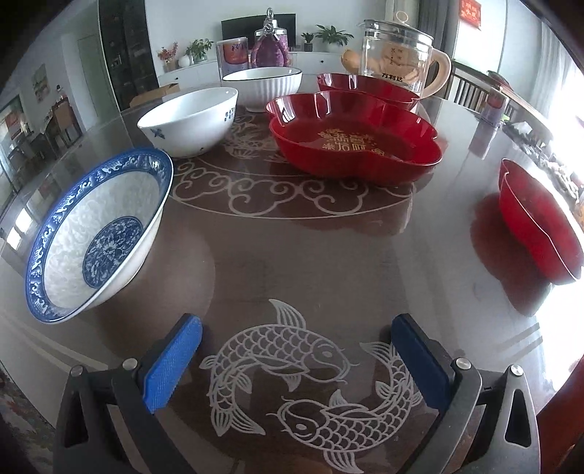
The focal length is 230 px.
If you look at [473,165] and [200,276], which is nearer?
[200,276]

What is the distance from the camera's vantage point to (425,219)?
0.161 meters

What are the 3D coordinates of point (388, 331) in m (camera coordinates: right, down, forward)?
(0.051, 0.045, 0.112)

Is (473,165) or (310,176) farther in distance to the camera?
(473,165)

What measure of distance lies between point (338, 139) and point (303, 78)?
371 millimetres

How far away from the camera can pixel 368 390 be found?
0.094 meters

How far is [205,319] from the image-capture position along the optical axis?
0.380 feet

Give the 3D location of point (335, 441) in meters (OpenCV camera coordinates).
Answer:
(0.020, 0.093, 0.078)

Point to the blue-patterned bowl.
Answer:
(95,233)

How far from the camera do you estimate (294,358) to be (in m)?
0.105

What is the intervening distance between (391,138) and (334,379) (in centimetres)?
25.0

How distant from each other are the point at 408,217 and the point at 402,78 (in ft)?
1.238

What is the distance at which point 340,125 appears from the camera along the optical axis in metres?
0.233

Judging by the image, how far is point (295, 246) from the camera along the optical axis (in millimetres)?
144

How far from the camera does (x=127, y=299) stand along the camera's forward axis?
0.392 ft

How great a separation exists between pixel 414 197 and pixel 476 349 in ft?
0.444

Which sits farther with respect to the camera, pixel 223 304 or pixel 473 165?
pixel 473 165

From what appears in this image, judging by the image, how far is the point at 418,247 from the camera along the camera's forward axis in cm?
14.4
